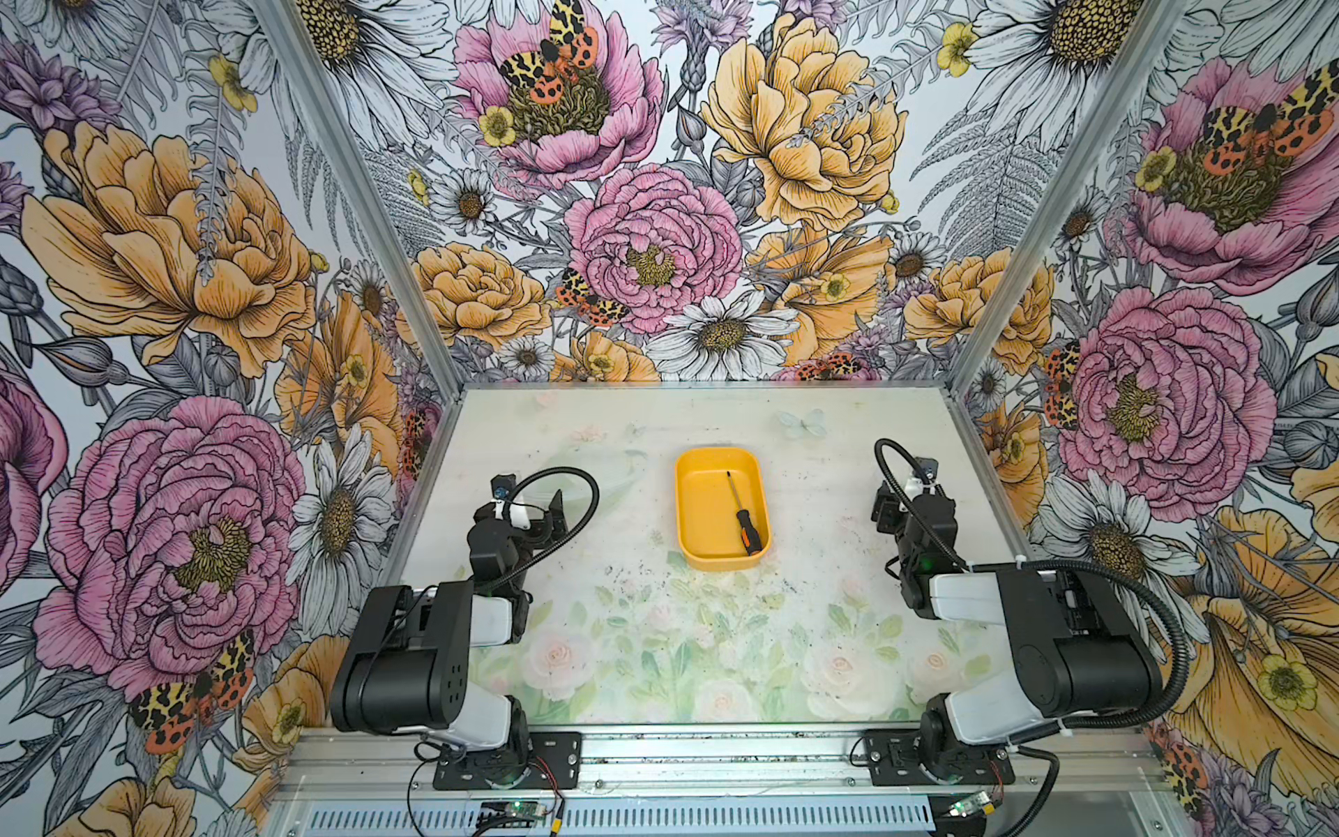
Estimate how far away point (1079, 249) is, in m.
0.903
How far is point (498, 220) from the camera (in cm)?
96.9
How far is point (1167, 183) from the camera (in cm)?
74.0
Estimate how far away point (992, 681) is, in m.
0.584
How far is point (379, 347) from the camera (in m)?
0.988
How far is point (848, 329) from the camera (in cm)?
116.8
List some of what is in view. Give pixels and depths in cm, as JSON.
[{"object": "orange black screwdriver", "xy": [752, 545], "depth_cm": 94.5}, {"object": "yellow plastic bin", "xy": [708, 531], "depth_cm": 98.4}, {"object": "aluminium front rail", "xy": [614, 761], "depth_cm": 76.6}]
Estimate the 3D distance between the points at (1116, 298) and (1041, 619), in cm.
62.3
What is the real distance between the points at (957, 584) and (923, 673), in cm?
27.7
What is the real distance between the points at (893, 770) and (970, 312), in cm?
89.0
